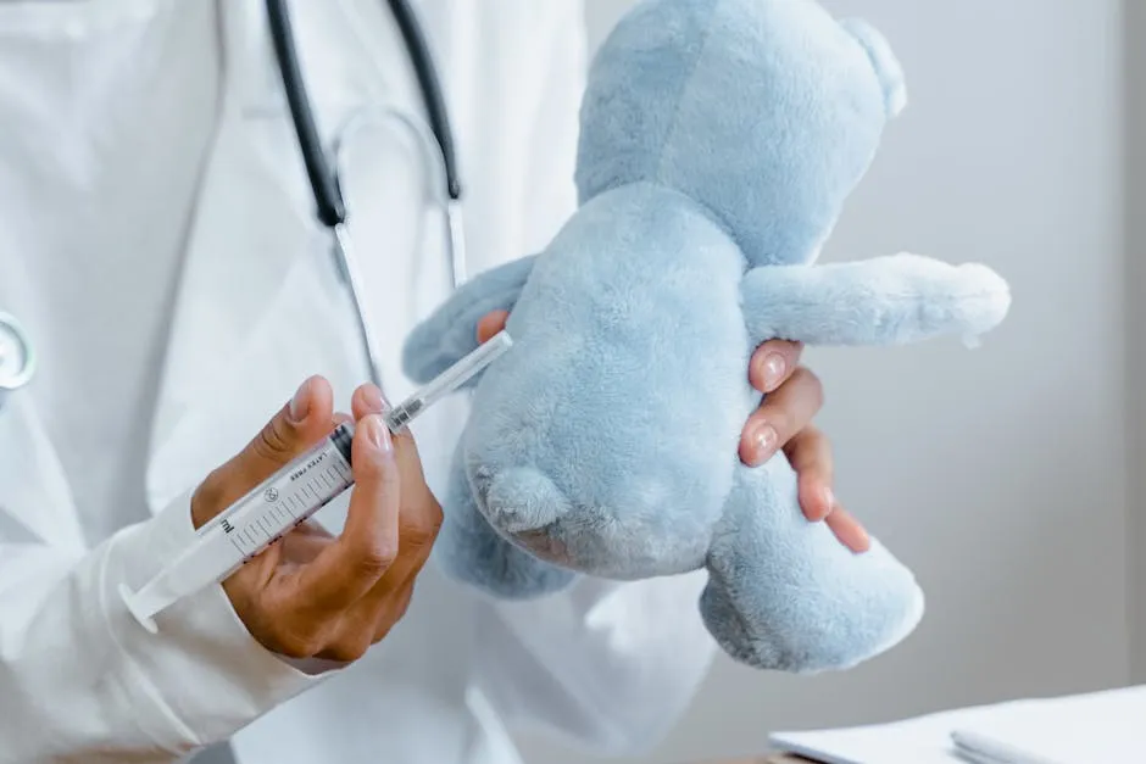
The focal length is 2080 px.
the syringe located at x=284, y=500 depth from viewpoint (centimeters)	75.8
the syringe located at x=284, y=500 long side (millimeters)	170
